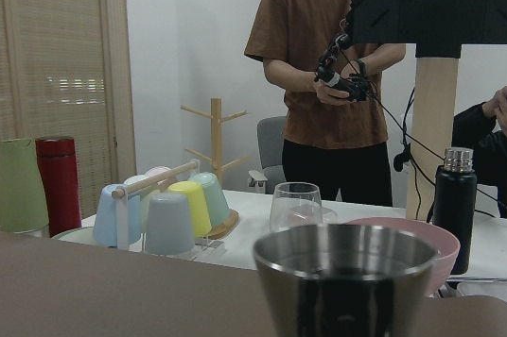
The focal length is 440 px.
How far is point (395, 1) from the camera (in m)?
1.015
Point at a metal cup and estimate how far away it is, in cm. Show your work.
Location: (343, 286)
Edges: (270, 307), (416, 307)
Apparent size = 416 - 270 = 146 px
Physical size: about 4.4 cm
Distance = focal length * physical size / apparent size = 440 * 4.4 / 146 = 13.3 cm
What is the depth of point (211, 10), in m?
2.510
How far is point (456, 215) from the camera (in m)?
0.775
